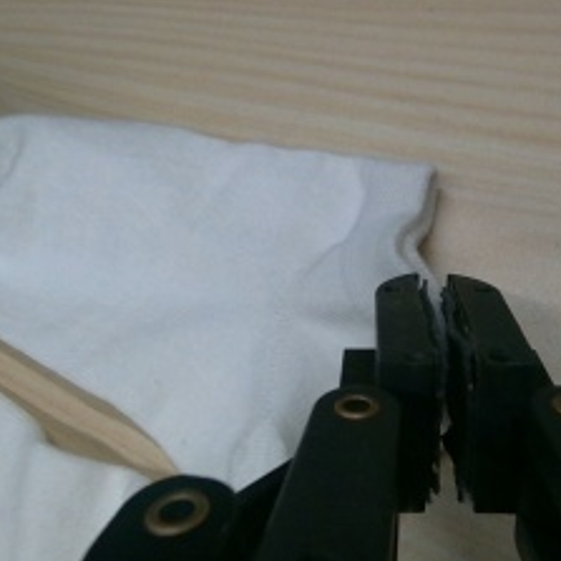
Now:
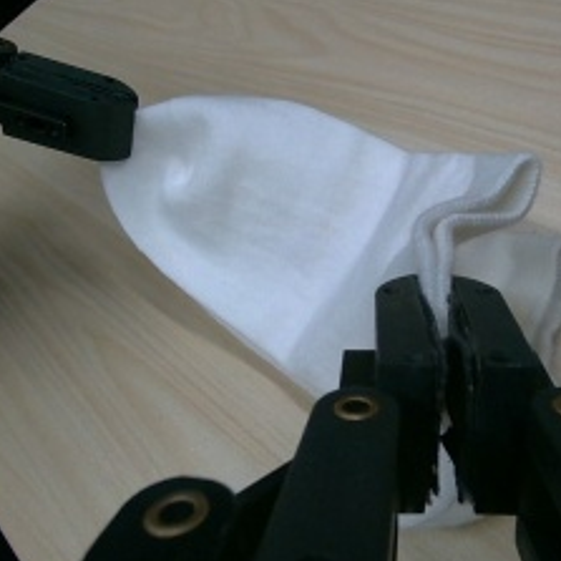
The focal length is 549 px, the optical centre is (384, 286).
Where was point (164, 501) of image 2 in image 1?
on the gripper
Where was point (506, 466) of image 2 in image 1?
on the gripper
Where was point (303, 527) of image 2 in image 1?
on the gripper
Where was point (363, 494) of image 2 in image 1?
on the gripper
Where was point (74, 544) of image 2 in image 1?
out of view
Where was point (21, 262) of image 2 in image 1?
out of view
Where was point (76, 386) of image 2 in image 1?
out of view
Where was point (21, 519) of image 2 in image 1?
out of view
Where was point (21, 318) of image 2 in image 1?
out of view
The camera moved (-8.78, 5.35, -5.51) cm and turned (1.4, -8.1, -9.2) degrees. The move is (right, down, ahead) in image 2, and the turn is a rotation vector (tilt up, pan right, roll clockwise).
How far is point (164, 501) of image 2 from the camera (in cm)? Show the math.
Same point in image 1: it moves with the camera, so can't triangulate
Depth ≈ 5.7 cm
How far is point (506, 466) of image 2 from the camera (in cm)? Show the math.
Same point in image 1: it moves with the camera, so can't triangulate
Depth ≈ 7.7 cm
